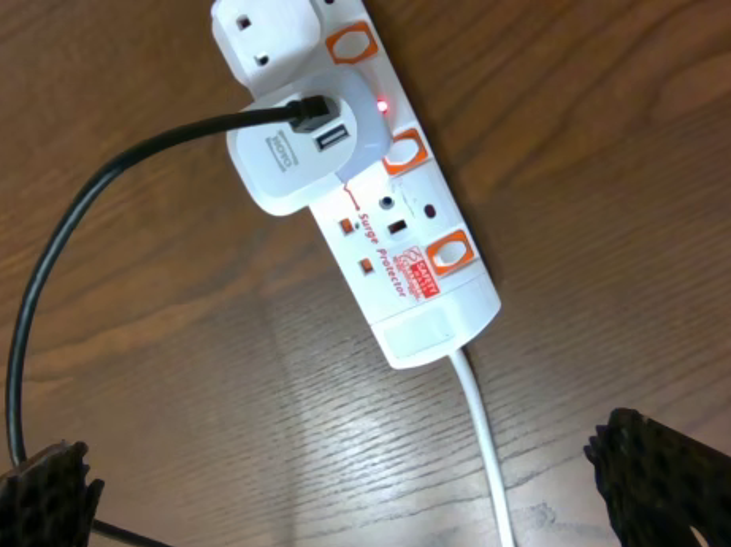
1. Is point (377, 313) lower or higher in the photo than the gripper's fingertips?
higher
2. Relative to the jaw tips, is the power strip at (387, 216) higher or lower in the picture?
higher
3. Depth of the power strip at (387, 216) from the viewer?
25.0 cm
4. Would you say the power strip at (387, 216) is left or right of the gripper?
right
